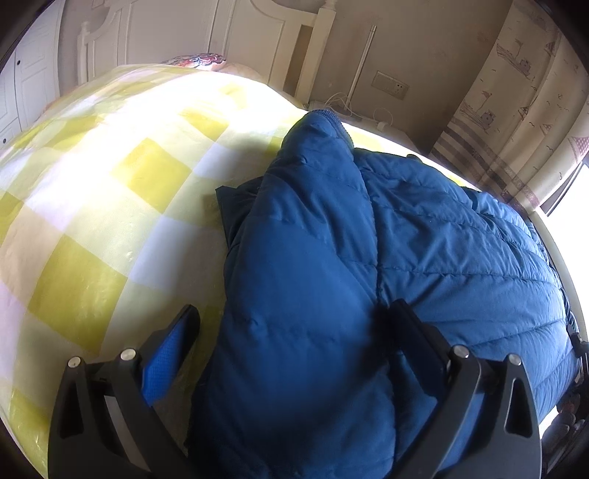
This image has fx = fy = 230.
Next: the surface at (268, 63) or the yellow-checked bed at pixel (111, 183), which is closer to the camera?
The yellow-checked bed at pixel (111, 183)

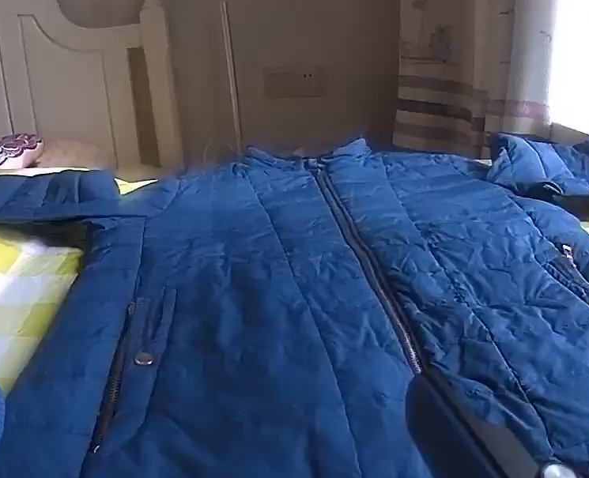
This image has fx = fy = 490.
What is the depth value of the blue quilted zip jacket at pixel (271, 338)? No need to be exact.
Approx. 32 cm

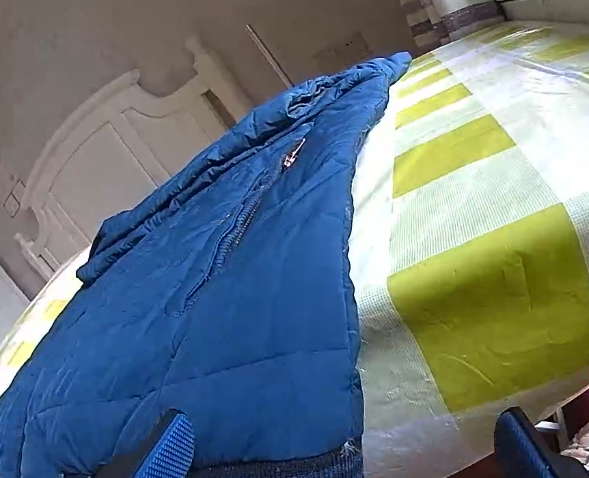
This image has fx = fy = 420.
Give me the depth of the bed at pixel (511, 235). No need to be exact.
Approx. 10 cm

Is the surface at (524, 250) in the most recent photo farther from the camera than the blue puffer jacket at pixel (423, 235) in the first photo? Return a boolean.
False

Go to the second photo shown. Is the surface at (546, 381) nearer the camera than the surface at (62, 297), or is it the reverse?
The surface at (546, 381)

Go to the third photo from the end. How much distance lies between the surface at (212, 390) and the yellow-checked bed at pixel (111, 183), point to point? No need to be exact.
Approx. 15 cm

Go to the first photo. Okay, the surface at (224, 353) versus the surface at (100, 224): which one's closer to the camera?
The surface at (224, 353)

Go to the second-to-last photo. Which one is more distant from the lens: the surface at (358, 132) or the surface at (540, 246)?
The surface at (358, 132)

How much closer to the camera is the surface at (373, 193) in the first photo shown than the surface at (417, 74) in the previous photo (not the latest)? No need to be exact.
100 cm

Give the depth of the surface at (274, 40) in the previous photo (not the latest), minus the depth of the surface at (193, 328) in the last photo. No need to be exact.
118 cm

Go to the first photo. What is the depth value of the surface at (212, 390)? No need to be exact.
Approx. 7 cm

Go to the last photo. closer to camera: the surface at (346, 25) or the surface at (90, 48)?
The surface at (346, 25)

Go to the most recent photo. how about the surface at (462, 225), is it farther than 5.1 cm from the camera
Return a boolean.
True

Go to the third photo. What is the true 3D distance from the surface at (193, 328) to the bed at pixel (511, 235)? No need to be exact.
Approx. 12 cm

